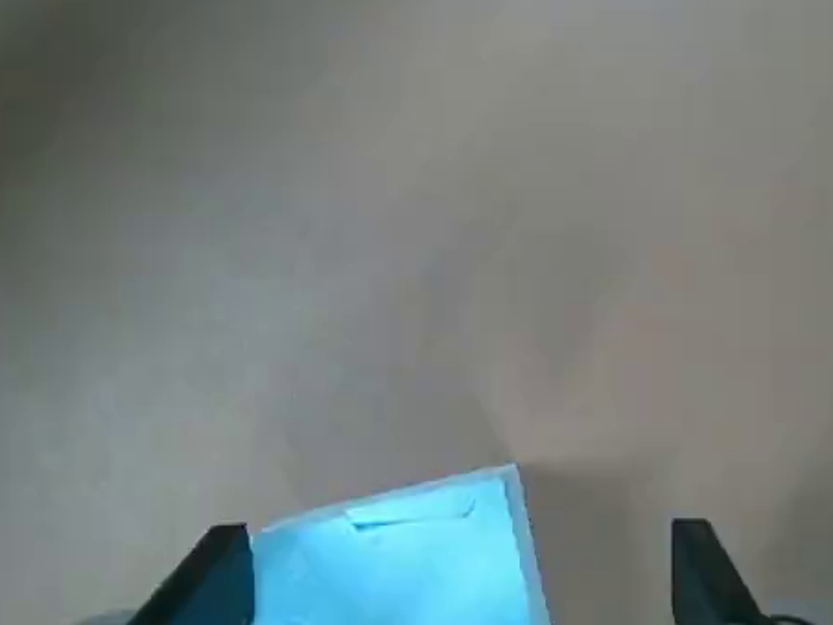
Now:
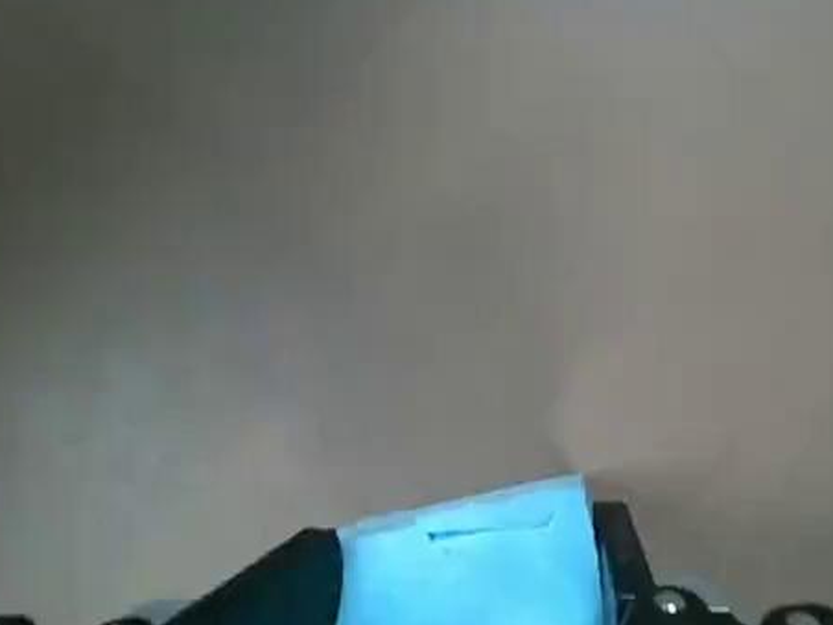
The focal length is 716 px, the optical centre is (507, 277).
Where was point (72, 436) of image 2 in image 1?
[51, 436]
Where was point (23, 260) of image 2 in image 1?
[1, 272]
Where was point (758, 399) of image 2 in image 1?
[693, 390]
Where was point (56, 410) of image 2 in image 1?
[35, 412]
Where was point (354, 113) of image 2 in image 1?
[313, 127]
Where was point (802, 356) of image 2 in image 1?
[734, 350]
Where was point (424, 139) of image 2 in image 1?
[379, 150]
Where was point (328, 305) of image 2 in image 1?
[291, 309]
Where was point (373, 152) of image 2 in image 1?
[331, 163]
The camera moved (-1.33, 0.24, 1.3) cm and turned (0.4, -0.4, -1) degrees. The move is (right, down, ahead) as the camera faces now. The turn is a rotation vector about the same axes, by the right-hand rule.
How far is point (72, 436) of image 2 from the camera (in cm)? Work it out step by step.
In image 1: (51, 436)
Lens distortion: small
Corrected for the turn = (51, 436) rotated by (-0.4, 0.4, 1) degrees = (55, 433)
Shift in x = 55 - 72 = -17 px
Pixels from centre = 55 - 507 = -452 px
Depth = (focal length · move right - pixels from centre · move ahead) / shift = (716 · (-1.33) - (-452) · 1.3) / (-17) = (-952.28 - (-587.6)) / (-17) = -364.68 / (-17) = 21.5 cm
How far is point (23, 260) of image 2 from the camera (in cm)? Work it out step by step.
In image 1: (1, 272)
Lens distortion: small
Corrected for the turn = (1, 272) rotated by (-0.4, 0.4, 1) degrees = (9, 268)
Shift in x = 9 - 23 = -14 px
Pixels from centre = 9 - 507 = -498 px
Depth = (focal length · move right - pixels from centre · move ahead) / shift = (716 · (-1.33) - (-498) · 1.3) / (-14) = (-952.28 - (-647.4)) / (-14) = -304.88 / (-14) = 21.8 cm
